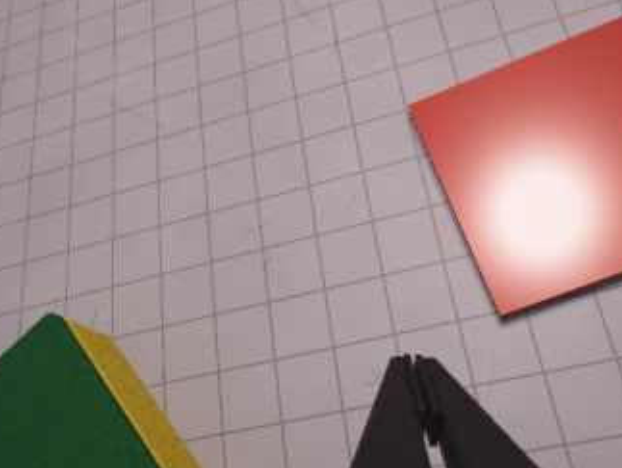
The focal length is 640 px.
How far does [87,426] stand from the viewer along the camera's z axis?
7.85 inches

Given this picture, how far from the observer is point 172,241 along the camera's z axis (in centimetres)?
26.2

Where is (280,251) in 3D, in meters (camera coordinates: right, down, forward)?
(-0.012, 0.007, 0.246)

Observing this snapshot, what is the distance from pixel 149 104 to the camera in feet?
0.97

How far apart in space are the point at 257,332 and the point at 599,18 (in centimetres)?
17.6

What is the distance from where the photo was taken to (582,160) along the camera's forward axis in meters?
0.22

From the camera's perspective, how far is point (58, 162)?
298 mm

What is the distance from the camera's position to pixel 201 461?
0.22 metres

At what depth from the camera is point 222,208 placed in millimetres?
261

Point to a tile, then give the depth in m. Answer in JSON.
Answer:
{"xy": [586, 166], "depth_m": 0.218}

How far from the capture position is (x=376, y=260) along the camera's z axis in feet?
0.76

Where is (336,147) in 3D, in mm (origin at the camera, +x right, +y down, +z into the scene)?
(10, -35, 257)
